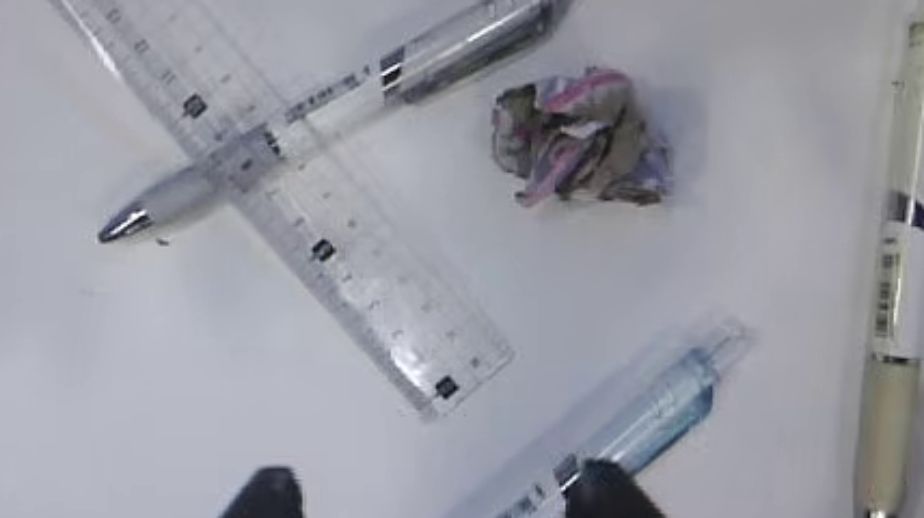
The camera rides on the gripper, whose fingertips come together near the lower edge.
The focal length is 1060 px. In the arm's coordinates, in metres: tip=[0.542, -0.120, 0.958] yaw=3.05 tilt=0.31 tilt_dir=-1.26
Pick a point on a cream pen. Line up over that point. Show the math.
Cream pen: at (905, 273)
Going straight down, the gripper lands at: (489, 279)
Offset right in the image ~ 0.104 m
Offset up in the image ~ 0.005 m
Image right, in the arm's axes = (cos(yaw), sin(yaw)) = (cos(3.05), sin(3.05)) = (-0.996, 0.091)
Image up, in the arm's axes = (-sin(yaw), cos(yaw)) = (-0.091, -0.996)
Move = offset right * image right + offset up * image up = 0.104 * (-0.996, 0.091) + 0.005 * (-0.091, -0.996) = (-0.104, 0.004) m
Target = tip + move = (0.542, -0.120) + (-0.104, 0.004) = (0.438, -0.116) m
Distance to move = sqrt((-0.104)**2 + 0.004**2) = 0.104 m
Already lined up (within 0.02 m)? 0.104 >= 0.02, so no
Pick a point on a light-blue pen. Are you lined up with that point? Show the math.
Light-blue pen: at (540, 510)
Going straight down, the gripper lands at: (489, 279)
Offset right in the image ~ 0.014 m
Offset up in the image ~ -0.059 m
Image right, in the arm's axes = (cos(yaw), sin(yaw)) = (cos(3.05), sin(3.05)) = (-0.996, 0.091)
Image up, in the arm's axes = (-sin(yaw), cos(yaw)) = (-0.091, -0.996)
Move = offset right * image right + offset up * image up = 0.014 * (-0.996, 0.091) + (-0.059) * (-0.091, -0.996) = (-0.009, 0.060) m
Target = tip + move = (0.542, -0.120) + (-0.009, 0.060) = (0.533, -0.060) m
Distance to move = sqrt((-0.009)**2 + 0.060**2) = 0.061 m
Lined up (within 0.02 m)? 0.061 >= 0.02, so no
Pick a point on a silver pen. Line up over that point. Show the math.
Silver pen: at (348, 98)
Going straight down, the gripper lands at: (489, 279)
Offset right in the image ~ -0.038 m
Offset up in the image ~ 0.048 m
Image right, in the arm's axes = (cos(yaw), sin(yaw)) = (cos(3.05), sin(3.05)) = (-0.996, 0.091)
Image up, in the arm's axes = (-sin(yaw), cos(yaw)) = (-0.091, -0.996)
Move = offset right * image right + offset up * image up = -0.038 * (-0.996, 0.091) + 0.048 * (-0.091, -0.996) = (0.033, -0.051) m
Target = tip + move = (0.542, -0.120) + (0.033, -0.051) = (0.575, -0.171) m
Distance to move = sqrt(0.033**2 + (-0.051)**2) = 0.061 m
Already lined up (within 0.02 m)? 0.061 >= 0.02, so no
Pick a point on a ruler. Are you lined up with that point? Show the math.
Ruler: at (262, 143)
Going straight down, the gripper lands at: (489, 279)
Offset right in the image ~ -0.061 m
Offset up in the image ~ 0.037 m
Image right, in the arm's axes = (cos(yaw), sin(yaw)) = (cos(3.05), sin(3.05)) = (-0.996, 0.091)
Image up, in the arm's axes = (-sin(yaw), cos(yaw)) = (-0.091, -0.996)
Move = offset right * image right + offset up * image up = -0.061 * (-0.996, 0.091) + 0.037 * (-0.091, -0.996) = (0.057, -0.042) m
Target = tip + move = (0.542, -0.120) + (0.057, -0.042) = (0.599, -0.162) m
Distance to move = sqrt(0.057**2 + (-0.042)**2) = 0.071 m
Lined up (within 0.02 m)? 0.071 >= 0.02, so no
